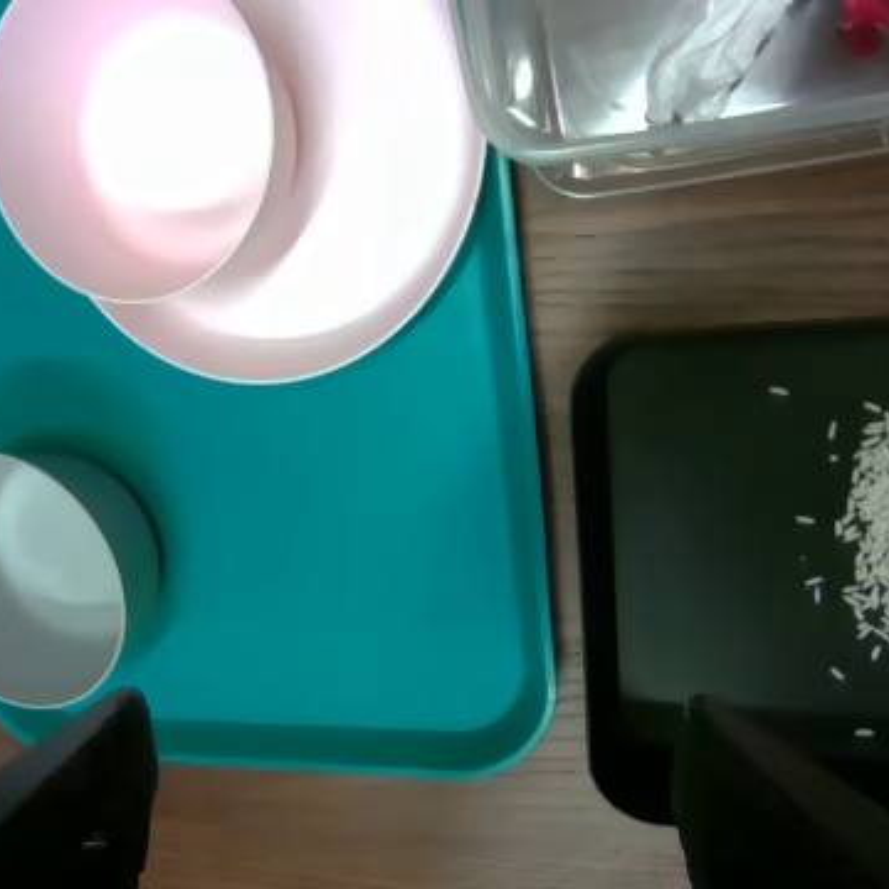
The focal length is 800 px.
the teal tray at (337, 490) offset left or right of the gripper: left by 0.033 metres
the teal tray at (337, 490) axial distance ahead of gripper: 0.235 metres
forward distance from the gripper tips along the approach axis to the black tray at (705, 467): 0.201 metres
sideways alignment to the black tray at (705, 467): right by 0.110 metres
